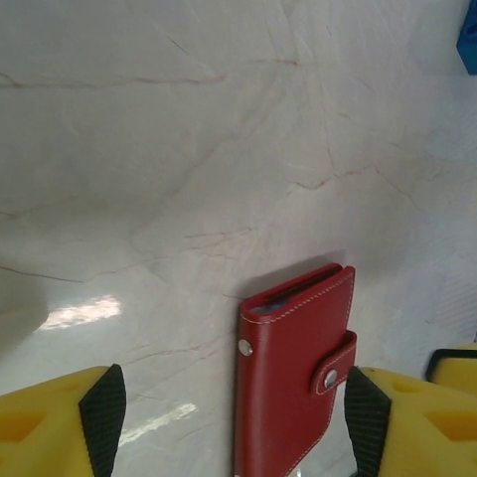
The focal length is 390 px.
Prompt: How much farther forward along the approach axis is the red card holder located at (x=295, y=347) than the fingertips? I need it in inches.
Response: 2.5 inches.

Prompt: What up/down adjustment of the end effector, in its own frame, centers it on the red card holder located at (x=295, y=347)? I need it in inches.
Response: Down by 1.7 inches.

